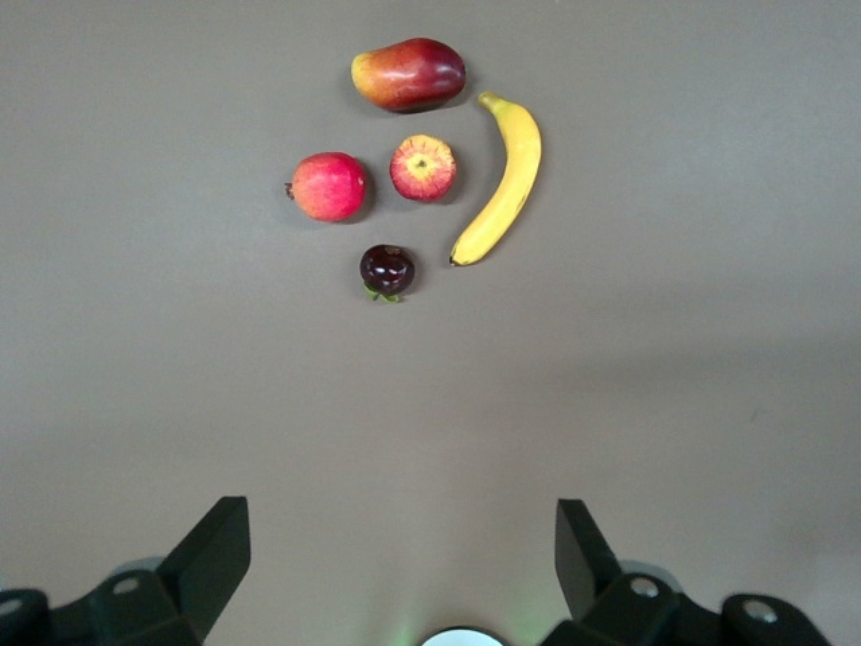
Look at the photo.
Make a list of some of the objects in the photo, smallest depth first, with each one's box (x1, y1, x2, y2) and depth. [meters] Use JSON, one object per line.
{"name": "red apple", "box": [351, 38, 465, 112], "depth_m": 0.534}
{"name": "red apple", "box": [389, 135, 456, 202], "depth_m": 0.542}
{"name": "red apple", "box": [285, 152, 366, 222], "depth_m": 0.546}
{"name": "yellow banana", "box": [449, 92, 541, 266], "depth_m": 0.554}

